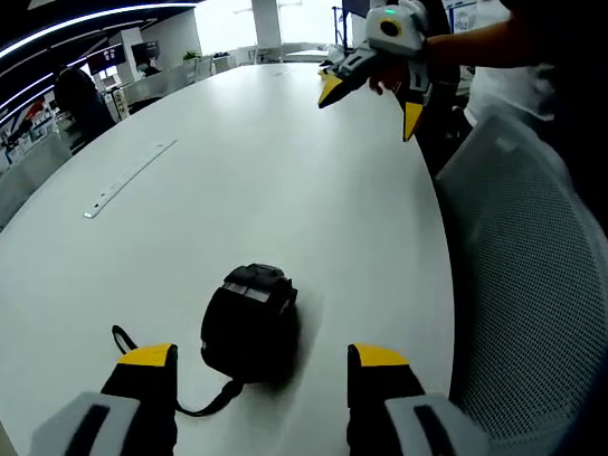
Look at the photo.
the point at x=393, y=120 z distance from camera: 581 millimetres.
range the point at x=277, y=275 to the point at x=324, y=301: 81 millimetres.
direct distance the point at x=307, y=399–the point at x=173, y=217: 292 millimetres.
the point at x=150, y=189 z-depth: 357 millimetres.
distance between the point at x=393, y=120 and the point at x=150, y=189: 625 millimetres.
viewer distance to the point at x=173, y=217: 304 millimetres.
